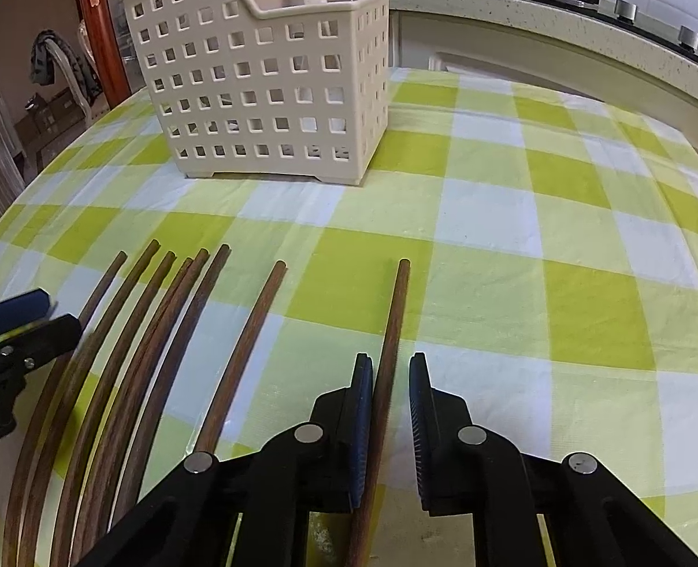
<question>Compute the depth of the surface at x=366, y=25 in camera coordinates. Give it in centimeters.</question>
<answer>roughly 14.4 centimeters</answer>
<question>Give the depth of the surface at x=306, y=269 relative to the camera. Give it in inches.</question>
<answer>roughly 6.6 inches</answer>
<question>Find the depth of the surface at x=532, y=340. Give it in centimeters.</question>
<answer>roughly 13.2 centimeters</answer>
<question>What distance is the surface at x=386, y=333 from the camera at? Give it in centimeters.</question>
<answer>roughly 14.3 centimeters</answer>
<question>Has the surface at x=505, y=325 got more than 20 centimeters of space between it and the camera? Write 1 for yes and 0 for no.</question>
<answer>0</answer>
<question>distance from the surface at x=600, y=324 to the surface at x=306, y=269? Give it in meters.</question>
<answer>roughly 0.140 meters</answer>
